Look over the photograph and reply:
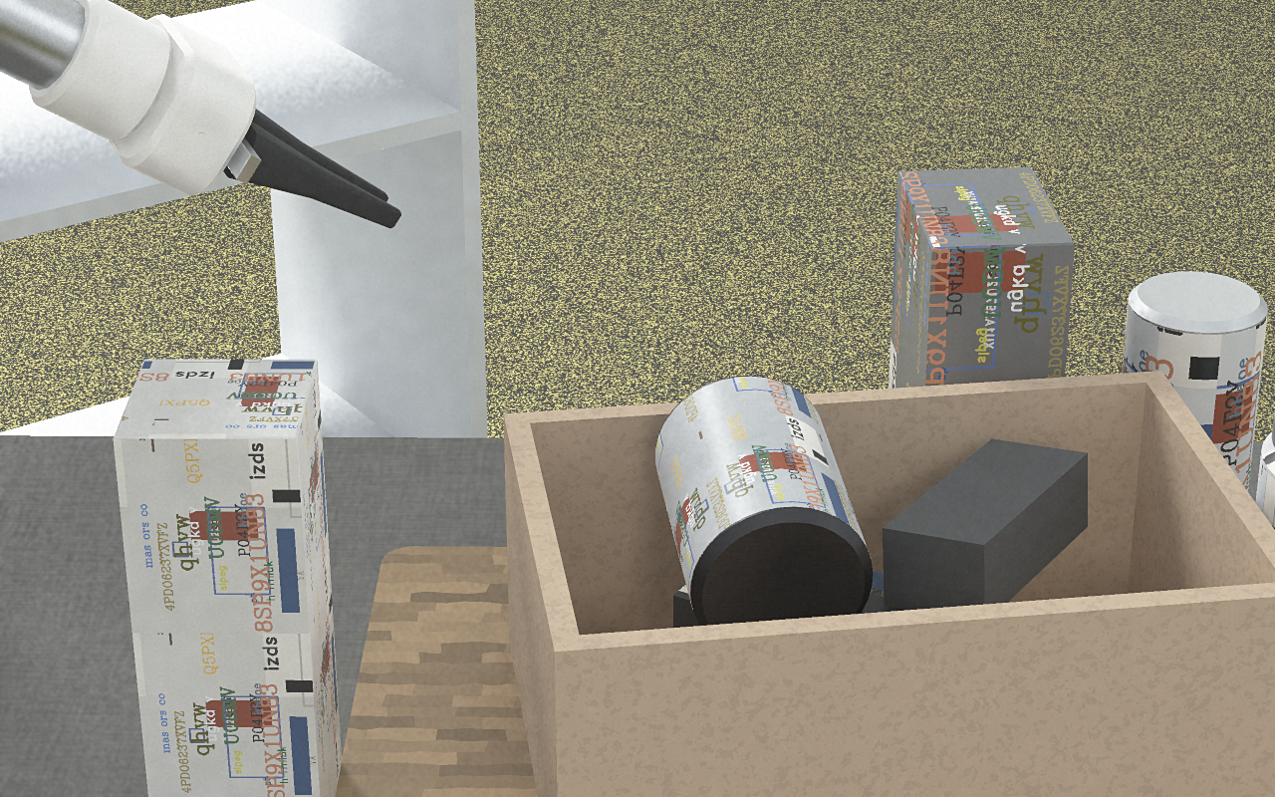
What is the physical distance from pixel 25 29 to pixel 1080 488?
486 millimetres

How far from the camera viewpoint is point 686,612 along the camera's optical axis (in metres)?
1.152

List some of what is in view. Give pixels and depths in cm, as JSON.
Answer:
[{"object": "can", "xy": [759, 506], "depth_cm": 108.3}]

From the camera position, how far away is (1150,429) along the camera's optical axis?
4.053 ft

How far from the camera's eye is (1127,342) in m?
1.325

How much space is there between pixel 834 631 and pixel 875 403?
198mm

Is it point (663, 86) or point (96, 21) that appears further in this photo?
point (663, 86)

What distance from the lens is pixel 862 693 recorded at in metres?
1.062

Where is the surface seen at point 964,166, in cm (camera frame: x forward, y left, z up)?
(365.3, -43.5, 30.8)

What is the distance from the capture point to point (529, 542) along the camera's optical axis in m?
1.117

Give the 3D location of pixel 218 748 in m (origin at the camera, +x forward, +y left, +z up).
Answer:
(1.097, 0.167, -0.140)

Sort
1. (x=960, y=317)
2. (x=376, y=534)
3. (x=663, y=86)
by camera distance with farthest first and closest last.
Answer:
(x=663, y=86), (x=376, y=534), (x=960, y=317)

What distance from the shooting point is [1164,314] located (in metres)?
1.298

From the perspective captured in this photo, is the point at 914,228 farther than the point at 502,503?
No

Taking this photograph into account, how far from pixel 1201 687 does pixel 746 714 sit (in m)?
0.182

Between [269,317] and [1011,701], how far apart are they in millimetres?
2246

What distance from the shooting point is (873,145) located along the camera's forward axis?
372.2cm

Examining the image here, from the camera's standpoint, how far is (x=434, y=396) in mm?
2157
